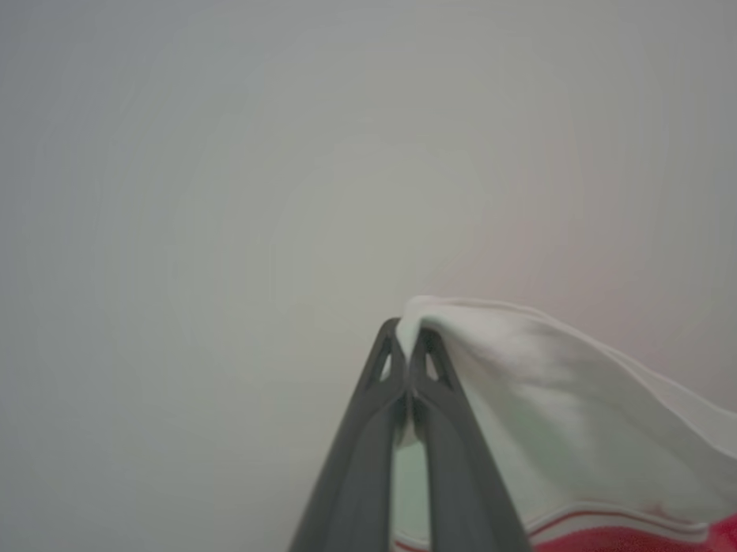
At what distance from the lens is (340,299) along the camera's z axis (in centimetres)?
26.1

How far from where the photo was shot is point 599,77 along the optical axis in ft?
0.721

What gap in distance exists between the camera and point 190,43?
0.755 feet

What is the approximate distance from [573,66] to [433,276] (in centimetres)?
15.7

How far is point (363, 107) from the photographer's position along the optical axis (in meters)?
0.231

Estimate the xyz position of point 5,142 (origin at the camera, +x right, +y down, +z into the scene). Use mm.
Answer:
(-213, -79, 241)

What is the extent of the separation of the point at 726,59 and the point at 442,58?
6.98 inches

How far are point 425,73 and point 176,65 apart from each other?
0.476 ft

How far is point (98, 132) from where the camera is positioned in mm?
239

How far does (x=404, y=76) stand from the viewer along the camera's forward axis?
22.9 cm

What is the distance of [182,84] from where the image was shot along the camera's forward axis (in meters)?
0.235

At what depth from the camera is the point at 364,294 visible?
25.9 cm

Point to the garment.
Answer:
(583,419)

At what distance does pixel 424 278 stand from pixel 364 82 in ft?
0.413

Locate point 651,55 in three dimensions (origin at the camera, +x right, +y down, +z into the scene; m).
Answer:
(0.173, -0.136, 0.213)
